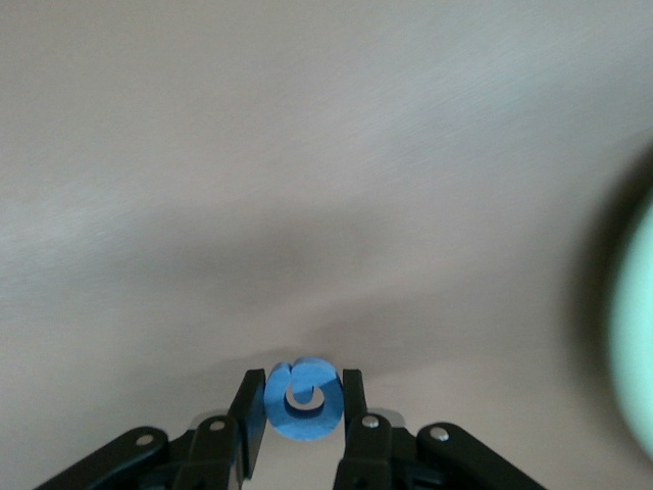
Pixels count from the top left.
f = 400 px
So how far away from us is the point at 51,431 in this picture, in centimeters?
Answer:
19.3
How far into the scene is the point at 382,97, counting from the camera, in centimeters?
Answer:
17.2
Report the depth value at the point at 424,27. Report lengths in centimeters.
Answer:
16.8
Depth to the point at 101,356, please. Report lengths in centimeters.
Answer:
18.7
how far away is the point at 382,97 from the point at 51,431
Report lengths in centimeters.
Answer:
22.4
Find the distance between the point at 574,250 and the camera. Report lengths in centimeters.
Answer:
18.3
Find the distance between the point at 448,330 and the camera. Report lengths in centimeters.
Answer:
18.9
